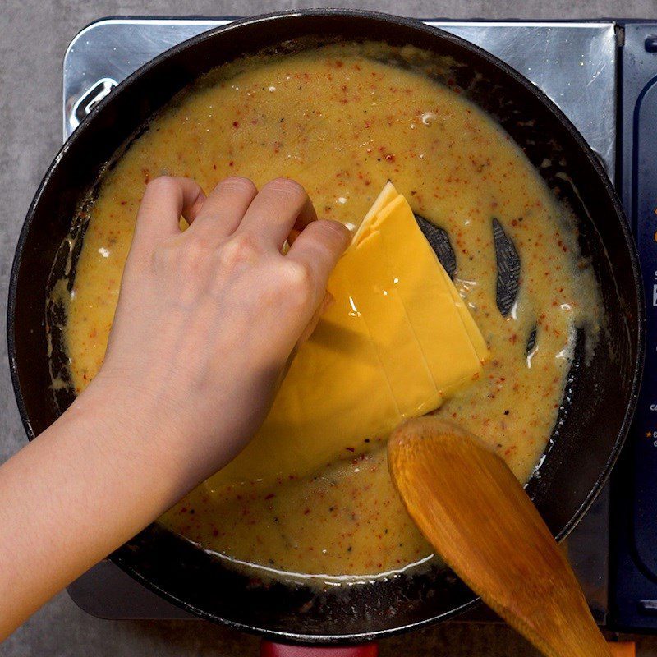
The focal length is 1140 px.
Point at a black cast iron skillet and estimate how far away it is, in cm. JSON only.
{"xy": [580, 405], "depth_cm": 51.4}
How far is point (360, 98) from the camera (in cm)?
50.8
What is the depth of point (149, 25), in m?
0.536
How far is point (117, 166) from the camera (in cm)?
51.0
